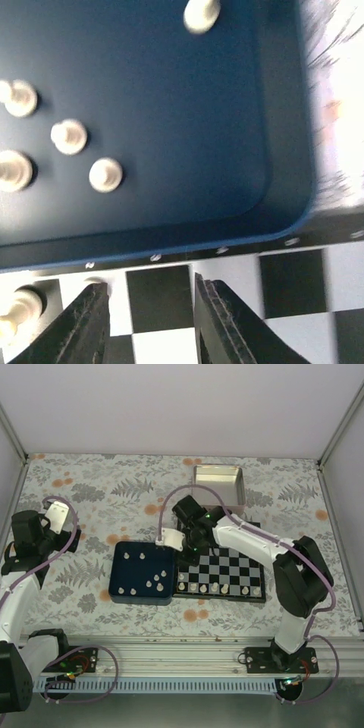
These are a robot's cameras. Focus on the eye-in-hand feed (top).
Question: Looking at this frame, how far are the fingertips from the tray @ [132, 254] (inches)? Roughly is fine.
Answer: About 1 in.

